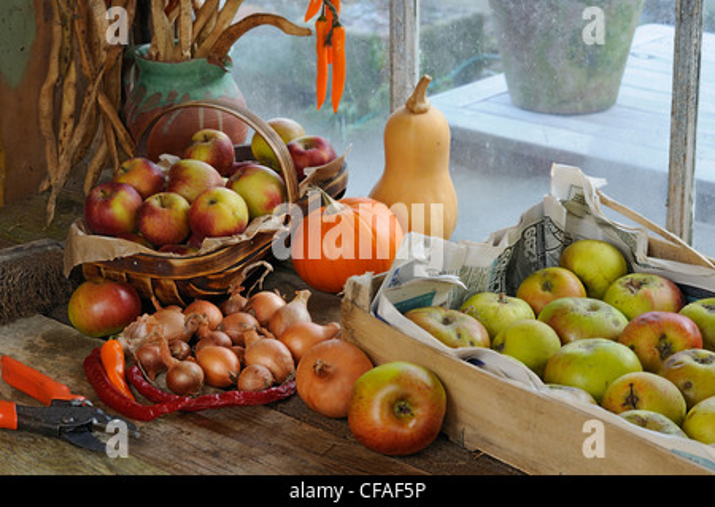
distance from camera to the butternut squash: 6.1 feet
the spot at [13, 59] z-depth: 6.7 feet
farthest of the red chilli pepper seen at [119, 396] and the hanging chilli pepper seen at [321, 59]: The hanging chilli pepper
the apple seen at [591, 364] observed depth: 4.7 feet
